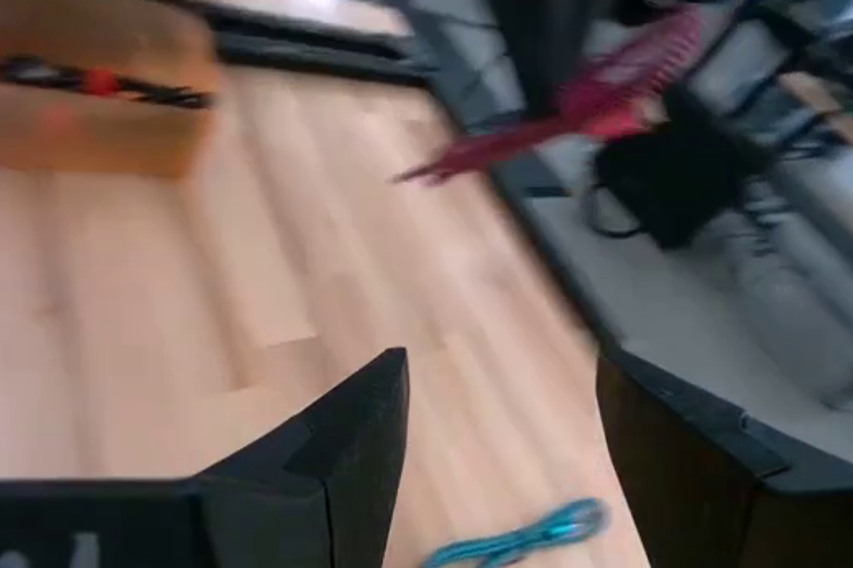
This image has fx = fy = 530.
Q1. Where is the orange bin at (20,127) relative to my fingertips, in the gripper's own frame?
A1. left 10.7in / up 1.1in / forward 9.1in

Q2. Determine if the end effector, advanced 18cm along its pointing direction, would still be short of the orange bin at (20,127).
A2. yes

